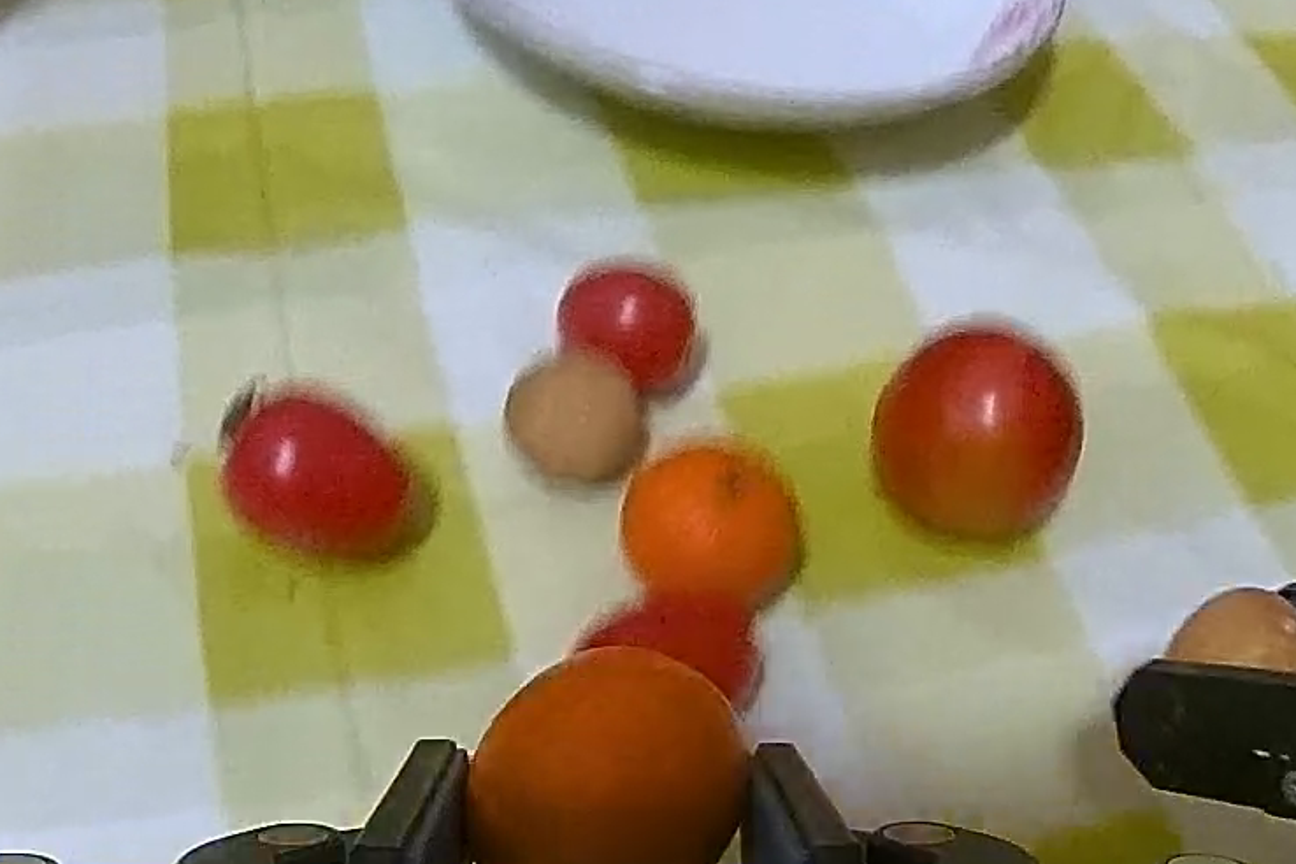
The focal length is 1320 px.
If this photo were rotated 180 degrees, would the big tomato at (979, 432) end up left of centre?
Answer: yes
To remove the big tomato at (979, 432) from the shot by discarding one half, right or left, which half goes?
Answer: right
